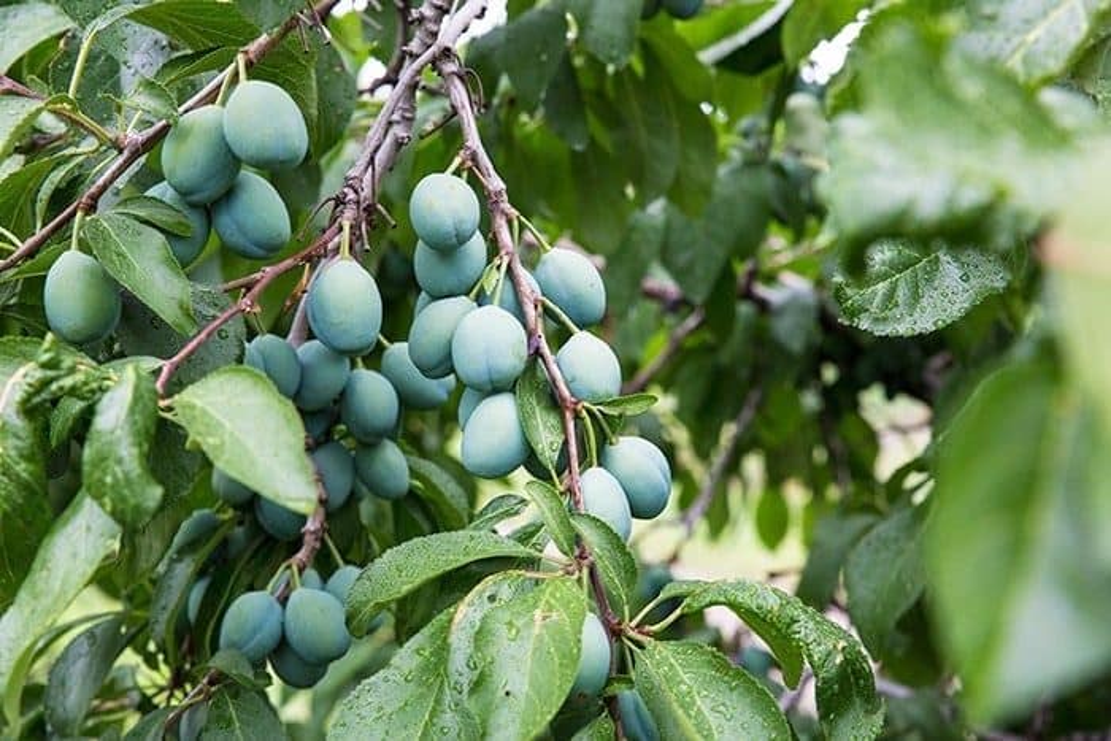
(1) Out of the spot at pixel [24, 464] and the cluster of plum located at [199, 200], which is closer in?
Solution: The spot at pixel [24, 464] is closest.
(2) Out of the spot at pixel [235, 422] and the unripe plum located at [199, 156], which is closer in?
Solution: The spot at pixel [235, 422] is closest.
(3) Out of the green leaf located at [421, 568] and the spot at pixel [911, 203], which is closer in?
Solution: The spot at pixel [911, 203] is closest.
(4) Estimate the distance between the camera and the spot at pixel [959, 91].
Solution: I'd say 54.3 cm.
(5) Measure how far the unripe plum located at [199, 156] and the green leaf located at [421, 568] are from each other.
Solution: Approximately 19.4 cm.
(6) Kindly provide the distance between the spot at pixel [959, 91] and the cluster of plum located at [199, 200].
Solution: About 40.1 cm, straight-line.
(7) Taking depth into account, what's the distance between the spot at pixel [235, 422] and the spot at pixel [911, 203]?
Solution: Roughly 25.3 cm.
